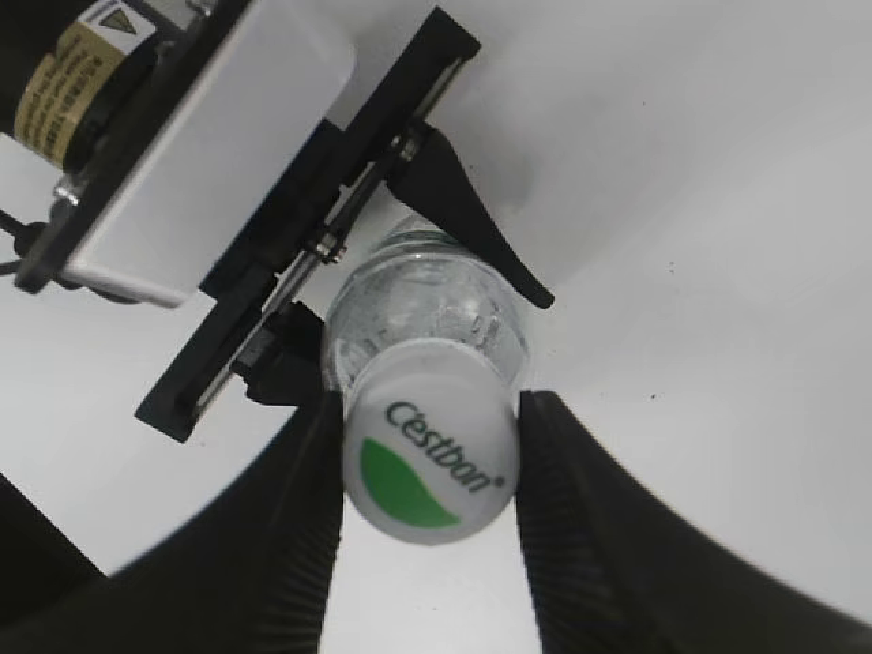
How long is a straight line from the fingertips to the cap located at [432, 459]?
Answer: 0.3 inches.
